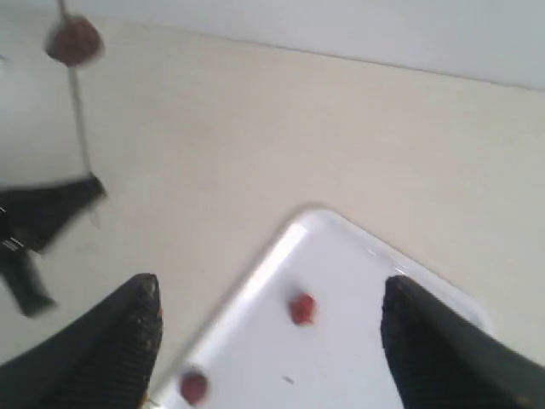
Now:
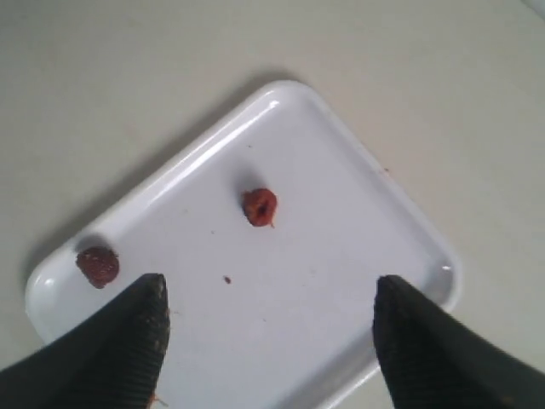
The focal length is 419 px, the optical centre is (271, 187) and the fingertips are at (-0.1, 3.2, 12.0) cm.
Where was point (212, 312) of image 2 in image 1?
out of view
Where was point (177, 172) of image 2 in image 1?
[243, 299]
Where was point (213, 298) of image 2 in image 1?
[280, 400]
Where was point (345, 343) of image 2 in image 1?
out of view
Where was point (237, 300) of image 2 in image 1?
[296, 396]
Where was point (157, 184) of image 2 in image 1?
[230, 313]
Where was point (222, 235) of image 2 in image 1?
[279, 341]
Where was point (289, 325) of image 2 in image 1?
out of view
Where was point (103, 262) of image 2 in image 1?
[196, 385]
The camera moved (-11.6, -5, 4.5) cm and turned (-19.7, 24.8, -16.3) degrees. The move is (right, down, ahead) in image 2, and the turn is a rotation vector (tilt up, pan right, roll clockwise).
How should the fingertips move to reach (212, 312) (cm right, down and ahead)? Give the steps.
Match in image 1: out of view, so can't triangulate
Depth ~ 29.8 cm
Right of the camera = (x - centre x) * depth / focal length = (212 - 271) * 29.8 / 419 = -4.2 cm
Down from the camera = (y - centre y) * depth / focal length = (312 - 187) * 29.8 / 419 = 8.9 cm
Offset = (right, down, depth) - fingertips = (-4.2, 8.9, 29.8) - (-0.1, 3.2, 12.0) = (-4.1, 5.7, 17.8) cm
Would the fingertips close on that exact spot? no
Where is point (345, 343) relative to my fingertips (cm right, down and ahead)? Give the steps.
Match in image 1: out of view, so can't triangulate
Depth ~ 28.6 cm
Right of the camera = (x - centre x) * depth / focal length = (345 - 271) * 28.6 / 419 = 5.1 cm
Down from the camera = (y - centre y) * depth / focal length = (343 - 187) * 28.6 / 419 = 10.6 cm
Offset = (right, down, depth) - fingertips = (5.1, 10.6, 28.6) - (-0.1, 3.2, 12.0) = (5.2, 7.4, 16.6) cm
Would the fingertips close on that exact spot? no
